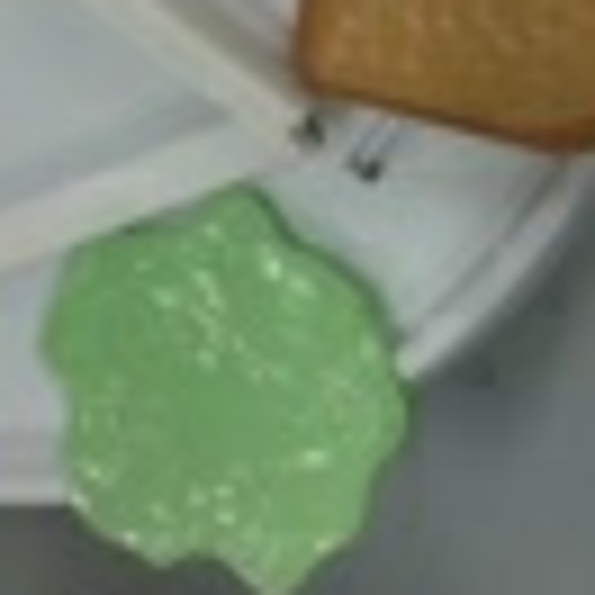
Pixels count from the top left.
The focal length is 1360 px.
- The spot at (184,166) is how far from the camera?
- 239 mm
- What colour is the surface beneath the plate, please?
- The surface beneath the plate is grey.
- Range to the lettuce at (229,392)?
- 252 mm
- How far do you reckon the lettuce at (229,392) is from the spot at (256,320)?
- 15 mm
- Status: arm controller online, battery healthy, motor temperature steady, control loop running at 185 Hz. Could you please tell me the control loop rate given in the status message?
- 185 Hz
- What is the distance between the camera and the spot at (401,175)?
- 238 mm
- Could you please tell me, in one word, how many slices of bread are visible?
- One
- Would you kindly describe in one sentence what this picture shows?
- A blurry close-up shows a green, wavy-edged piece resembling lettuce near a white plate, with part of a brown bread-like slice at the top right and pale gripper-like parts at the left.
